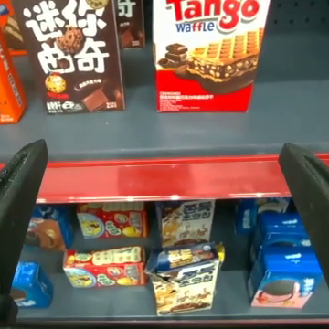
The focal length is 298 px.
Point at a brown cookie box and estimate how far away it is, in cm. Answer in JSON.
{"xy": [72, 54], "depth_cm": 28.0}
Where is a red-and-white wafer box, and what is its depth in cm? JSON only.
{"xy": [208, 54], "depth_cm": 27.2}
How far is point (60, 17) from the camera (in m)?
0.260
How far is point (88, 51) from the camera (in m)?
0.279
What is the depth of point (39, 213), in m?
0.598
